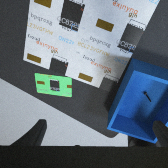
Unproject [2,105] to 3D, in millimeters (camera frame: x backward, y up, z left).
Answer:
(-1358, -175, 650)

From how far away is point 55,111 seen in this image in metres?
1.29

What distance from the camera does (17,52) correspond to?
0.36m

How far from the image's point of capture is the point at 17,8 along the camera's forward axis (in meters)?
0.32

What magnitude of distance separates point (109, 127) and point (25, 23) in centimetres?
27.1

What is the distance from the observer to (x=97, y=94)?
0.38 metres

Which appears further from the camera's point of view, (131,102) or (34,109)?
(34,109)

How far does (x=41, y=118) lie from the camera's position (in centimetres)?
135.0

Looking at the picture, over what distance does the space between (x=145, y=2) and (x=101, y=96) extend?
0.21 metres

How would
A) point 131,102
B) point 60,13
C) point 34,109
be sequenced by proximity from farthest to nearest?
point 34,109
point 131,102
point 60,13

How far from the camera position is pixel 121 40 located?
30.7 cm

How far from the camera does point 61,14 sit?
305mm

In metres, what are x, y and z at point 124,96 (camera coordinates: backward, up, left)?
(-0.308, -0.023, -0.076)

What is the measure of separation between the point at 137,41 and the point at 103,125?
0.23m

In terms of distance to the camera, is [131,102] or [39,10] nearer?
[39,10]

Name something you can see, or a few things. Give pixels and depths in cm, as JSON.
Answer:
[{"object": "bin", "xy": [139, 105], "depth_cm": 37.3}, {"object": "bolt", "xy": [145, 94], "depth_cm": 34.6}, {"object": "card", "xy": [53, 84], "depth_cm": 39.0}]

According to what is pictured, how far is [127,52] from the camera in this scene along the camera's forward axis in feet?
1.04

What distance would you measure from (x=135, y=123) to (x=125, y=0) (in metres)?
0.26
